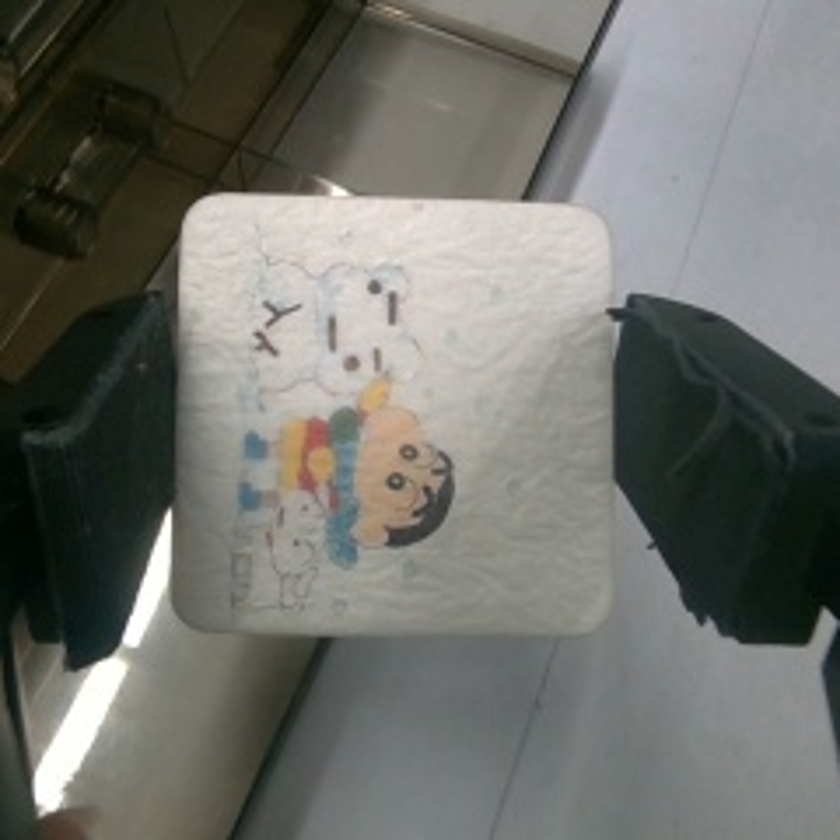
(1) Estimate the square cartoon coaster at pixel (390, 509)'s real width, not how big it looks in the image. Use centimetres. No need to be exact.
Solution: 6 centimetres.
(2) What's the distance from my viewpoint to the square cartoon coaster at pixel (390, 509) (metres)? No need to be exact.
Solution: 0.10 metres.
